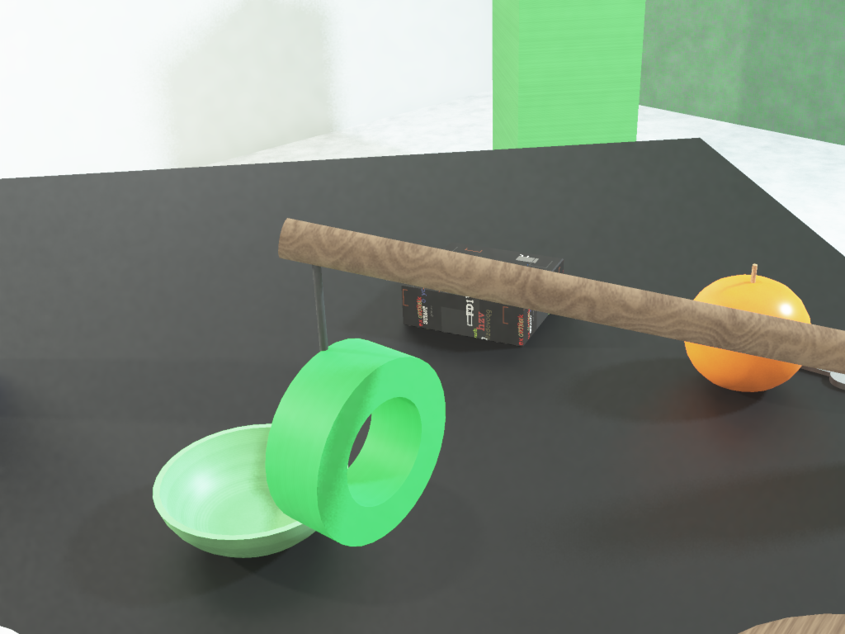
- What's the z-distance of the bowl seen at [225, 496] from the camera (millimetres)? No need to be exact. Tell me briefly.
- I'd say 464 millimeters.
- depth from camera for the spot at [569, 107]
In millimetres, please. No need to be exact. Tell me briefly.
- The camera is 2108 millimeters from the spot at [569, 107].
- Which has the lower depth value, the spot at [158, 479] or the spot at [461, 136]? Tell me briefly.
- the spot at [158, 479]
